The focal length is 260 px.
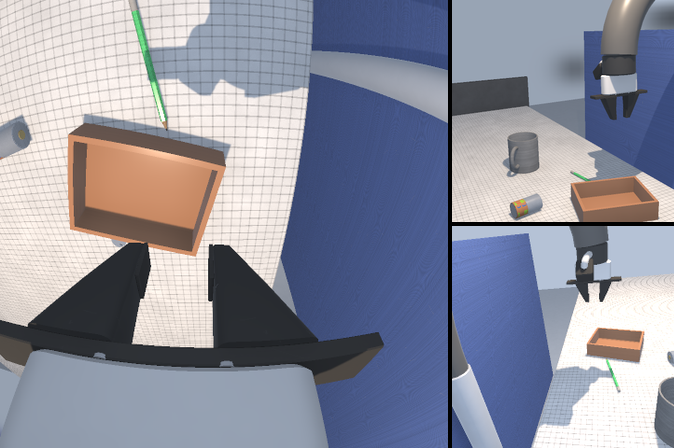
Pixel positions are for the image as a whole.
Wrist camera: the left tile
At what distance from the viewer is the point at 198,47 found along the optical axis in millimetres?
204

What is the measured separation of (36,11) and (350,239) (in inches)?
35.52

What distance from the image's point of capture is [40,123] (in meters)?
0.227

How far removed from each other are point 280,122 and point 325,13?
896 mm

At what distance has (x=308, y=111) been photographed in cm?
105.7

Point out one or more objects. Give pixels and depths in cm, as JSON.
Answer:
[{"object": "pencil", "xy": [147, 62], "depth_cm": 20.2}, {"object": "tray", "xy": [141, 187], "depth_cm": 28.5}, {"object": "battery", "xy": [6, 141], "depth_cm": 20.2}]

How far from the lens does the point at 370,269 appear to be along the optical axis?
66.0 cm

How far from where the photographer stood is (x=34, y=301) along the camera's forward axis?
1.368 ft

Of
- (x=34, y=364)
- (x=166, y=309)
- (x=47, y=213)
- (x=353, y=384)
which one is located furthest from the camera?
(x=353, y=384)

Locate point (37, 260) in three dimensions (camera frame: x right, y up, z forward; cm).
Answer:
(-30.3, -6.0, 34.9)

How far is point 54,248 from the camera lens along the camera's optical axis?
1.100 feet

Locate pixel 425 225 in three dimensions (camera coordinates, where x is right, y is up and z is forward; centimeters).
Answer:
(43.0, -0.3, 44.5)

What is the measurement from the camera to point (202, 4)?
0.178m

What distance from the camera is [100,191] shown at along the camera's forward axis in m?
0.283

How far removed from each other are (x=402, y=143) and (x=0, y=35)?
29.37 inches

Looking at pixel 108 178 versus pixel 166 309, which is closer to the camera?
pixel 108 178

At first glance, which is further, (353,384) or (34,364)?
(353,384)

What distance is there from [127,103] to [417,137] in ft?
1.868
